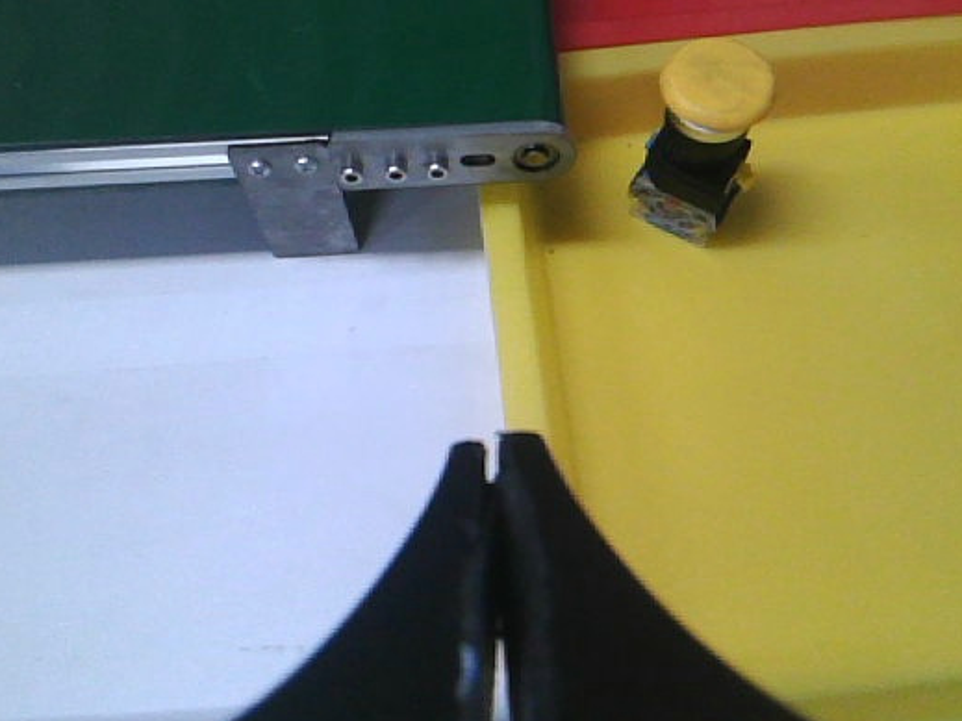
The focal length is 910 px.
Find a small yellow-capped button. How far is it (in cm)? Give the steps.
Location: (714, 86)
Opposite edges: (674, 113), (763, 59)
Span in pixels = sqrt((763 - 674)^2 + (113 - 59)^2) = 104 px
True span: about 3.6 cm
Distance from the camera = focal length * true span / span in pixels = 910 * 3.6 / 104 = 31.5 cm
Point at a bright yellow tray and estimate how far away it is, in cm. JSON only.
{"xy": [818, 419], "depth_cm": 31.7}
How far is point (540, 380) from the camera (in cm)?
29.5
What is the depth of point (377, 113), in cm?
30.2
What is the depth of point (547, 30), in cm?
32.3
